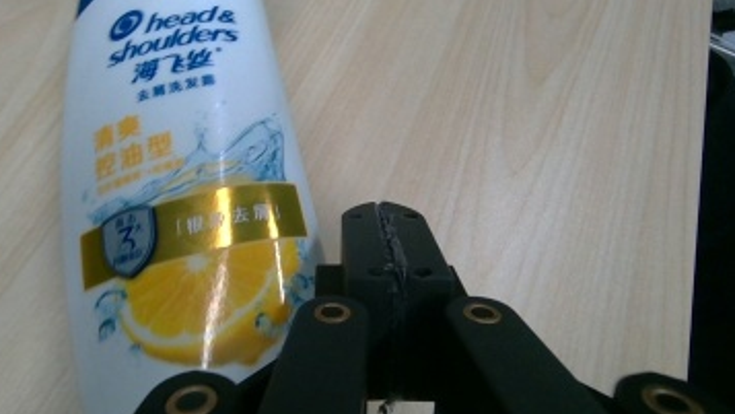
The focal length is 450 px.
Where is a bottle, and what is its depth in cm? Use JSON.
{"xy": [192, 248], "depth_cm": 9.7}
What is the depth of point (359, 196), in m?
0.144
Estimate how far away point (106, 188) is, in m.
0.103
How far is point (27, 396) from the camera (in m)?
0.111
